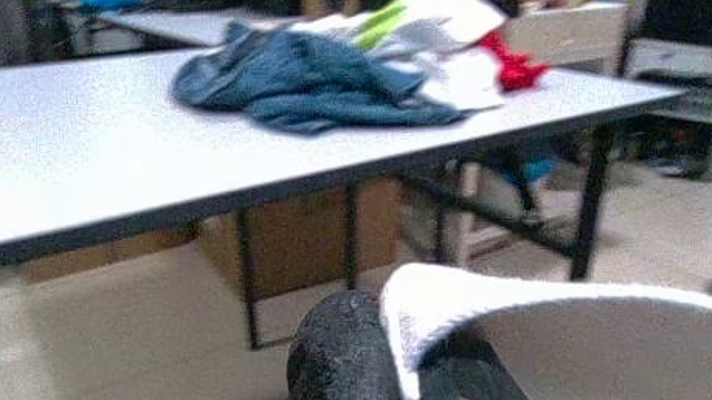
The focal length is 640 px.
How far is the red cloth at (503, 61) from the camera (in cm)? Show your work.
Actual size ~ 8.9 cm
Endpoints: (478, 43), (534, 84)
Size in pixels = sqrt((534 - 478)**2 + (84 - 43)**2) = 69 px
Distance = focal length * actual size / size in pixels = 640 * 8.9 / 69 = 82.6 cm
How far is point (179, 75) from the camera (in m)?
0.774
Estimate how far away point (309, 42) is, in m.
0.730
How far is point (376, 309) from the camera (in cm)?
7.9
